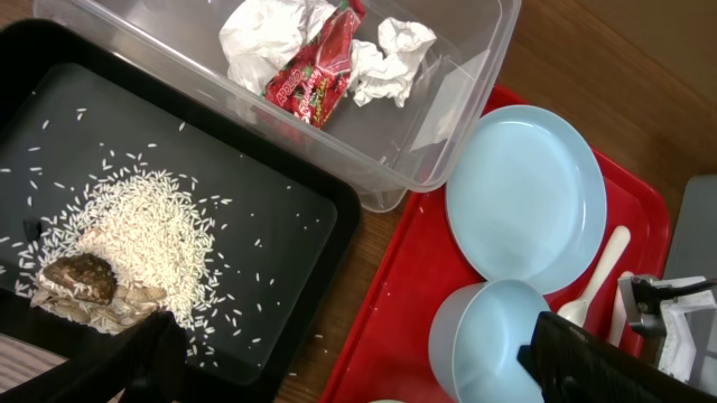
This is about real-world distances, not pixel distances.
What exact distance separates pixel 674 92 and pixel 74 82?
25.38 inches

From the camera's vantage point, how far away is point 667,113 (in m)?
0.45

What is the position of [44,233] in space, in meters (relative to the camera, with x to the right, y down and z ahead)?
(-0.225, 0.022, 0.257)

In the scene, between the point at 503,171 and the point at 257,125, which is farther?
the point at 503,171

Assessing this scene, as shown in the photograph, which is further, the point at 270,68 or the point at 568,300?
the point at 568,300

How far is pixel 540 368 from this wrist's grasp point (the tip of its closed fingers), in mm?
48

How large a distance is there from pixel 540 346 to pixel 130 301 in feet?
0.90

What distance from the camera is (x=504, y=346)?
1.045ft

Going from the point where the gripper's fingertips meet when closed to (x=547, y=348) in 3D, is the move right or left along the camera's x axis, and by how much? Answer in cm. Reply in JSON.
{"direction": "right", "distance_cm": 4.7}

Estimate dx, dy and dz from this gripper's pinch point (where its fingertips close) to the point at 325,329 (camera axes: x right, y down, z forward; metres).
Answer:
(-0.028, 0.073, 0.211)

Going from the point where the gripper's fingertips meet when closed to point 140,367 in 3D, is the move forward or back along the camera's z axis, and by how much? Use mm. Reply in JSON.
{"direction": "back", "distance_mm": 18}

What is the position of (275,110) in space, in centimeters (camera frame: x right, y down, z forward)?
(-4.9, -5.4, 21.3)

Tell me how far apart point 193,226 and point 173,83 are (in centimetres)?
10.7

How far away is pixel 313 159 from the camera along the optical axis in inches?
10.63

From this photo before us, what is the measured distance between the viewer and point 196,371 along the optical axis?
0.902ft

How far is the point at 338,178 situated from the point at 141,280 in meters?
0.17

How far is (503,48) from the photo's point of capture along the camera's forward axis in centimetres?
25.9

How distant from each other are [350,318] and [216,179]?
0.16 metres

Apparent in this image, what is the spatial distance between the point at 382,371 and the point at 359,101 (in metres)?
0.24

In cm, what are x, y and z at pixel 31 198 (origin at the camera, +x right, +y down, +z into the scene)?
(-23.4, -0.3, 25.7)

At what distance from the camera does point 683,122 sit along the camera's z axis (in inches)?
17.92

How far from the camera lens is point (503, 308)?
12.46 inches

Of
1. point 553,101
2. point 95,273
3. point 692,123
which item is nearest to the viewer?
point 95,273

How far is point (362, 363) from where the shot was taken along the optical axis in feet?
1.02

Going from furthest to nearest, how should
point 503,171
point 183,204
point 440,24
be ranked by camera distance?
1. point 503,171
2. point 440,24
3. point 183,204

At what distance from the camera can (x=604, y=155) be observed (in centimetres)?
41.1

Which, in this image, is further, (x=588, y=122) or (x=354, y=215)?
(x=588, y=122)
